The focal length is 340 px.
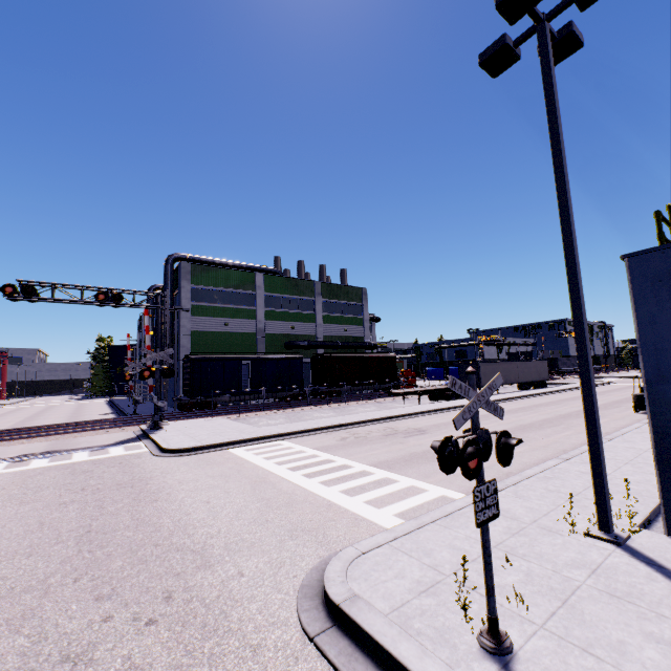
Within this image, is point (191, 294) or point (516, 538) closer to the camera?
point (516, 538)

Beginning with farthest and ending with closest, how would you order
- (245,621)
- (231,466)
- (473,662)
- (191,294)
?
(191,294)
(231,466)
(245,621)
(473,662)

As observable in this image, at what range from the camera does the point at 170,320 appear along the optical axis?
33688mm

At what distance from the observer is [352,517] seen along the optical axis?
7598 mm

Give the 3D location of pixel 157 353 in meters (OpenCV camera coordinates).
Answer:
(-11.38, 1.17, 21.48)

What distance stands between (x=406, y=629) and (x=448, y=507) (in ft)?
12.0

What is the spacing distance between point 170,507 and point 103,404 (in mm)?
55383

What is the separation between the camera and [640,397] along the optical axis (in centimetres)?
2019

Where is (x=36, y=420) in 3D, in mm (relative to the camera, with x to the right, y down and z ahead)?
(-28536, 8146, 31984)

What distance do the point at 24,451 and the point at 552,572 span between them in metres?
22.8

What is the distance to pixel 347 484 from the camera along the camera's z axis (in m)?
9.80

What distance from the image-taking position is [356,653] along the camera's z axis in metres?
3.83

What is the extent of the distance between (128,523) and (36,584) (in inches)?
88.5

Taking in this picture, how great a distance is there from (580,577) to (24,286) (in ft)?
84.4

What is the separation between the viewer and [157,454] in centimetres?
1468

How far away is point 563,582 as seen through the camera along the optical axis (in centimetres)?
461

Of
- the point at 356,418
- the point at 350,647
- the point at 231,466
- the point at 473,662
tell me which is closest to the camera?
the point at 473,662

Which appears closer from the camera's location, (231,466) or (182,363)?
(231,466)

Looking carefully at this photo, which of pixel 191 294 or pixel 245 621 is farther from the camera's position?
pixel 191 294

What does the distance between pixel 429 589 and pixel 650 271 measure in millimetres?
6451

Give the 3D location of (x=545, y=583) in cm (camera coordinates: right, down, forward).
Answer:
(289, 341, 461)

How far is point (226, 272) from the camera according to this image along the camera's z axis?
3691 cm

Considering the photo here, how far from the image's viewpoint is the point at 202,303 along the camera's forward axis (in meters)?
35.0
